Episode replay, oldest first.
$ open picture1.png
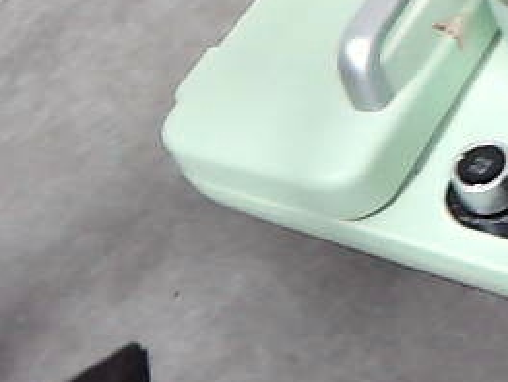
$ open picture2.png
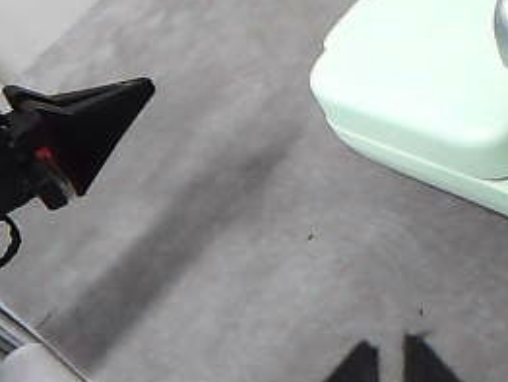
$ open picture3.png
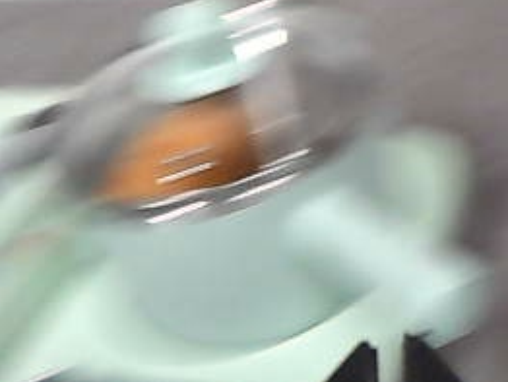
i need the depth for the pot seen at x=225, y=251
~36.8 centimeters.
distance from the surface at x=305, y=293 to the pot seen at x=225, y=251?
~4.5 centimeters.
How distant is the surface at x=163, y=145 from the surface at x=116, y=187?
~2.7 centimeters.
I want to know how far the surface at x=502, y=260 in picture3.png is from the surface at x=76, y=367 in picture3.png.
~22.7 centimeters.
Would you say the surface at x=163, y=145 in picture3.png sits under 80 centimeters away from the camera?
Yep.
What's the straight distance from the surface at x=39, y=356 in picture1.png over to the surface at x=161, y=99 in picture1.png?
~22.3 centimeters.
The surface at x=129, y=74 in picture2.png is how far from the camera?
~82.6 centimeters.
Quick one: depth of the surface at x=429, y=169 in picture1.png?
~45.5 centimeters.
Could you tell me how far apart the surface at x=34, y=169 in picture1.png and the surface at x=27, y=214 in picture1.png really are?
~4.9 centimeters.
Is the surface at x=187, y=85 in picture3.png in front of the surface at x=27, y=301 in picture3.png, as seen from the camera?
Yep.
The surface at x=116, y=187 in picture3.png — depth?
~40.0 centimeters.
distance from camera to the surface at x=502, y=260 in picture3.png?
~47.3 centimeters.
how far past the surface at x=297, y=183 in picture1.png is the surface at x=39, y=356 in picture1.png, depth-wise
~13.7 centimeters.
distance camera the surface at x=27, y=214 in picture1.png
~70.7 centimeters.
